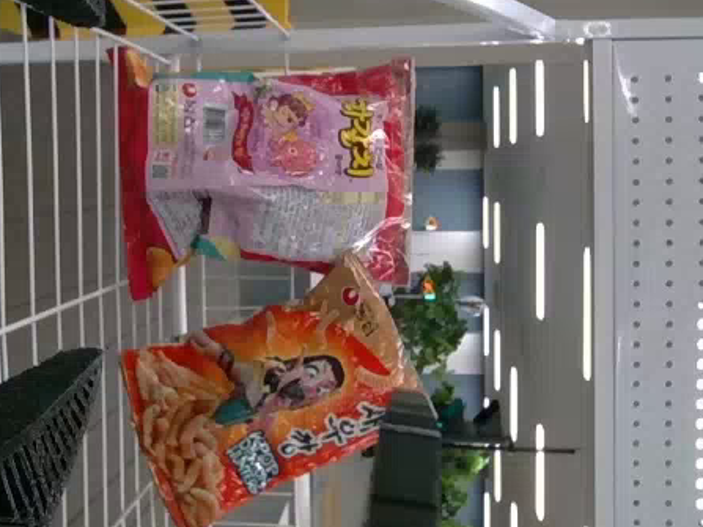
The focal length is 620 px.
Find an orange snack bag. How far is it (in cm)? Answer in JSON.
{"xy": [257, 403], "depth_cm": 43.1}
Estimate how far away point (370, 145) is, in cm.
45.8
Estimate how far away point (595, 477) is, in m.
0.492
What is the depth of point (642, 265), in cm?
48.3
